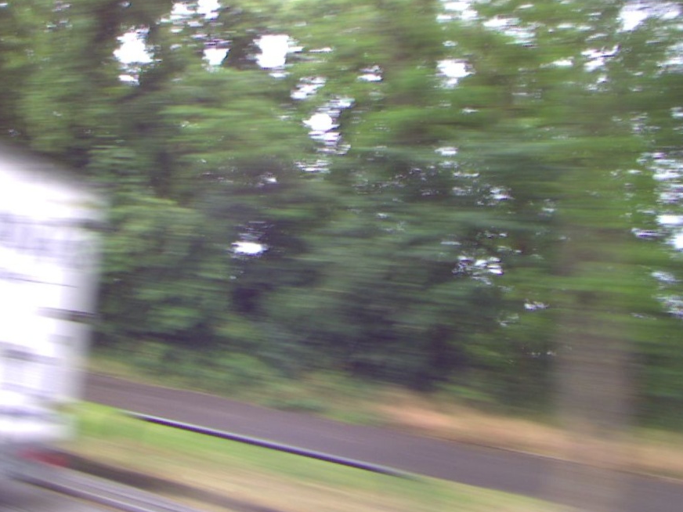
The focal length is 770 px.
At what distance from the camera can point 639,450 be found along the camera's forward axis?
1060 centimetres

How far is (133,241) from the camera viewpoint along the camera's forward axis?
15067 millimetres

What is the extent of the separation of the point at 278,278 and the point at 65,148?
21.6 ft

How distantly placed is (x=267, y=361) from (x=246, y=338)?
572 mm

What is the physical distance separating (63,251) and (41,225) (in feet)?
0.97

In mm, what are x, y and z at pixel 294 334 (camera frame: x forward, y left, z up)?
(13986, 867, -1377)

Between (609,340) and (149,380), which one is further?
(149,380)

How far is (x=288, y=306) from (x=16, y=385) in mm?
8699

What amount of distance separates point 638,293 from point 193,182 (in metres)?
11.4

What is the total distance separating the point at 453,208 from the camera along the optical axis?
531 inches

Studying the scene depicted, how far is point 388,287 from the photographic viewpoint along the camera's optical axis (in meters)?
13.0

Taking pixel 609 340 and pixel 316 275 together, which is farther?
pixel 316 275

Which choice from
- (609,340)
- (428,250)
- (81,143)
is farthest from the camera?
(81,143)

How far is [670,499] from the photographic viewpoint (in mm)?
8995

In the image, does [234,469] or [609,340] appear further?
[234,469]

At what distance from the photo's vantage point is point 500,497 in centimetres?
749

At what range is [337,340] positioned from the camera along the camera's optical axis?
1350 cm

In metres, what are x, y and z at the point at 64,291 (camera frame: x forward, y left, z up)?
(5.80, 2.16, -0.25)

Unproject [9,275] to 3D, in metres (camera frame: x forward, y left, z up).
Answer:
(5.25, 2.37, -0.12)

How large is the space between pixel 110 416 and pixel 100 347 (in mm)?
7174

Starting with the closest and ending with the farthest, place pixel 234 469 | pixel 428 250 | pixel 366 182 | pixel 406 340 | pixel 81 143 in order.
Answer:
pixel 234 469 < pixel 428 250 < pixel 406 340 < pixel 366 182 < pixel 81 143

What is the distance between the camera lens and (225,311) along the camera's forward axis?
1427cm

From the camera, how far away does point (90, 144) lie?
1697 centimetres
